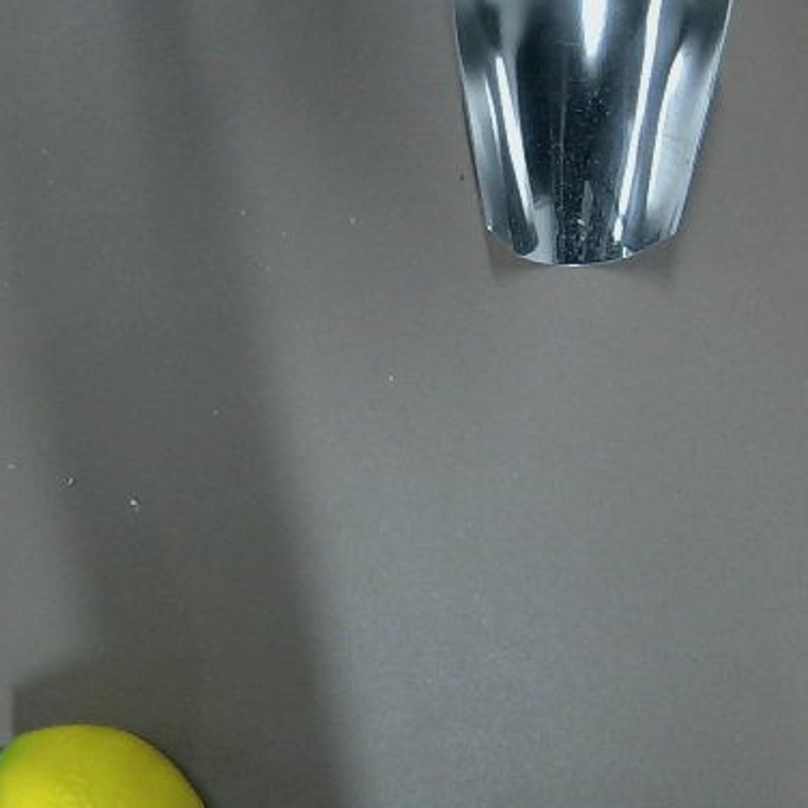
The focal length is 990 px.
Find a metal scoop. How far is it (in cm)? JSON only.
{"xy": [600, 44], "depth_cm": 35.1}
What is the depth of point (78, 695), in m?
0.396
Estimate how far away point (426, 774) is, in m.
0.390
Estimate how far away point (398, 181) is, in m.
0.384
